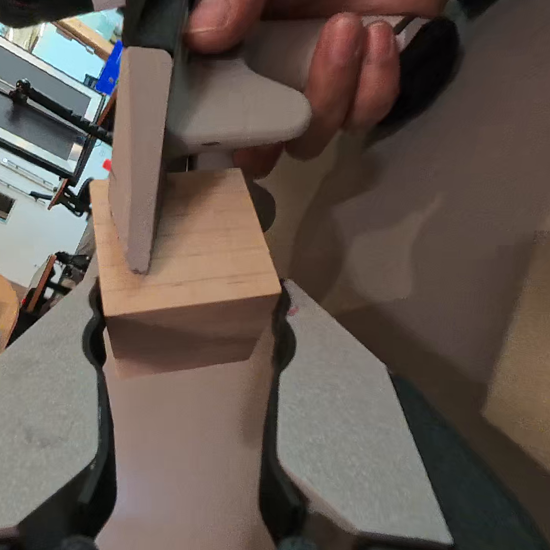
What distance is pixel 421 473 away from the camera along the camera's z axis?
0.074m

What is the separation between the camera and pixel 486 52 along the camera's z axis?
195 mm

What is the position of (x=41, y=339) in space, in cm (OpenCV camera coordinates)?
(-5.6, 1.6, 9.1)

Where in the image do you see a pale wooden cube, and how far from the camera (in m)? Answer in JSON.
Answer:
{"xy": [189, 252], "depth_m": 0.123}

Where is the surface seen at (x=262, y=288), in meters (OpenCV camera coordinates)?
(-0.006, 0.005, 0.123)

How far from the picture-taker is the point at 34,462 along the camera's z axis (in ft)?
0.203

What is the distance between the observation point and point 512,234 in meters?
0.147

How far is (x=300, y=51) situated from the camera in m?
0.180

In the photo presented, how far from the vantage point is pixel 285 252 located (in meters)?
0.238

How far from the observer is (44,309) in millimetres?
2071

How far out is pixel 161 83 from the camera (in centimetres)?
12.3
